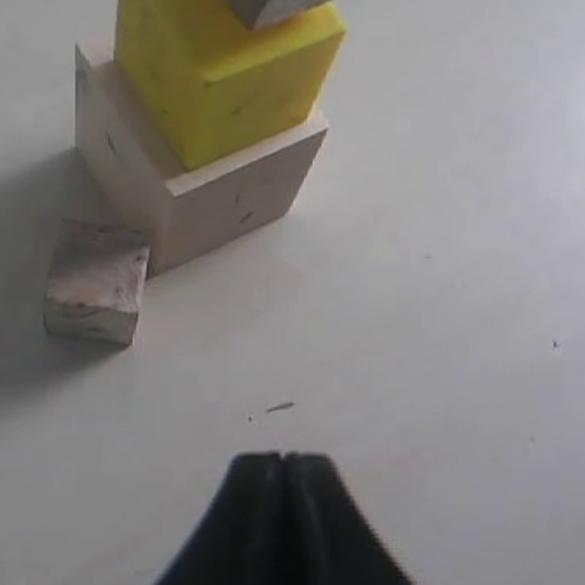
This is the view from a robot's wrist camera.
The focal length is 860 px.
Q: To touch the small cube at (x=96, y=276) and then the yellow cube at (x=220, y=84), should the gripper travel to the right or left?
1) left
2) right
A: 2) right
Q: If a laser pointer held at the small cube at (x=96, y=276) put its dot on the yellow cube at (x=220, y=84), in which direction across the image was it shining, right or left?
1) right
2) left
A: 1) right
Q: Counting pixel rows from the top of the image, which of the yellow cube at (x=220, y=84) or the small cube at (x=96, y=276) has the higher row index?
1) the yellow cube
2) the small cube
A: 2) the small cube
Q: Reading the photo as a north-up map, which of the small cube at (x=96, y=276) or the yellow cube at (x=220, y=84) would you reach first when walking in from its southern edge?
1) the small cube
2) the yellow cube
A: 1) the small cube
